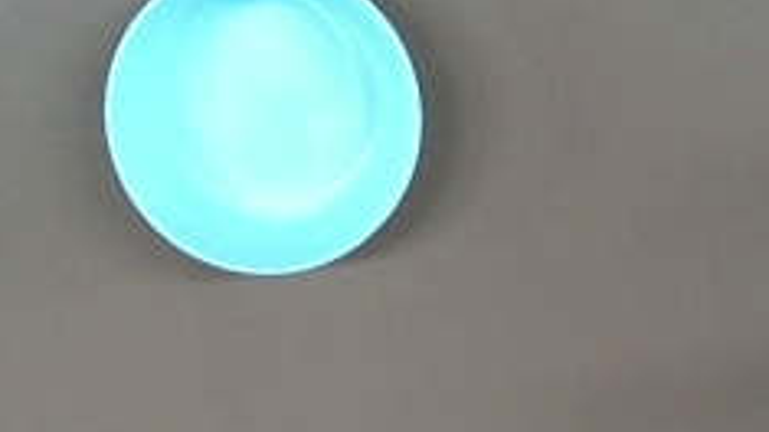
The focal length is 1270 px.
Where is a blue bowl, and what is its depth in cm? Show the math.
Position in the image: (266, 106)
Opposite edges: (106, 116), (420, 116)
Size in pixels = 420 - 106 = 314 px
Real size ≈ 12.1 cm
Depth = focal length * real size / size in pixels = 1270 * 12.1 / 314 = 48.9 cm
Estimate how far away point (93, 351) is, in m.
0.555
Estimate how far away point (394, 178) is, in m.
0.497
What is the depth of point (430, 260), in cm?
54.1
